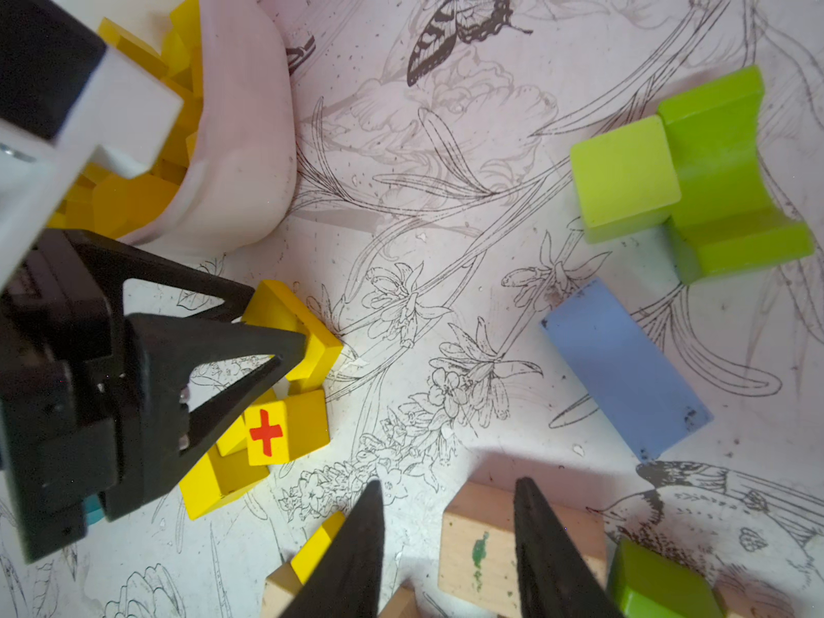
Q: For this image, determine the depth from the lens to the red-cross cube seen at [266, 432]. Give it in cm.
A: 17.5 cm
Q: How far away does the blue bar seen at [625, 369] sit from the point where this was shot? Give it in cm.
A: 12.9 cm
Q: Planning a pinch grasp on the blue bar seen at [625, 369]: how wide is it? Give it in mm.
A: 29 mm
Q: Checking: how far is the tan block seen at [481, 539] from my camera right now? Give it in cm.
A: 13.2 cm
